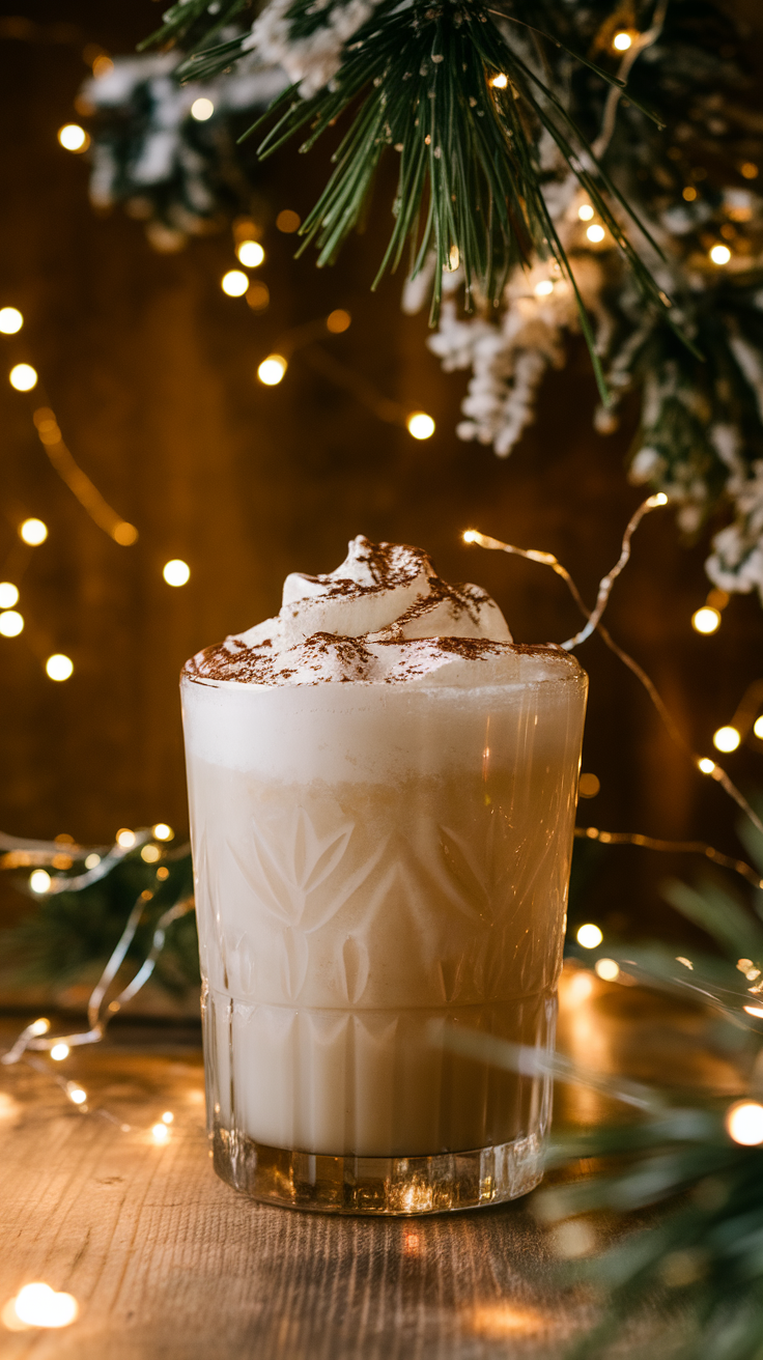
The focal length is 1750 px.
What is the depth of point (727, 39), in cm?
43.7
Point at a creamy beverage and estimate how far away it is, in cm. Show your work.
Pixel: (378, 885)
Edges: (373, 1207), (389, 548)
Span in pixels = √((389 − 373)² + (1207 − 548)²) = 659 px
Actual span ≈ 12.8 cm
Depth = focal length × actual span ÷ span in pixels = 1750 × 12.8 ÷ 659 = 34.0 cm
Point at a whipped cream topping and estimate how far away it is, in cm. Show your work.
Pixel: (370, 627)
Edges: (188, 662), (501, 614)
Span in pixels = √((501 − 188)² + (662 − 614)²) = 317 px
Actual span ≈ 6.4 cm
Depth = focal length × actual span ÷ span in pixels = 1750 × 6.4 ÷ 317 = 35.3 cm
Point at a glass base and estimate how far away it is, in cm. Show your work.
Pixel: (378, 1178)
Edges: (215, 1169), (539, 1181)
Span in pixels = √((539 − 215)² + (1181 − 1169)²) = 324 px
Actual span ≈ 6.4 cm
Depth = focal length × actual span ÷ span in pixels = 1750 × 6.4 ÷ 324 = 34.6 cm
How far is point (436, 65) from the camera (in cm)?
35.3
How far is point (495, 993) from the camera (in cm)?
34.4
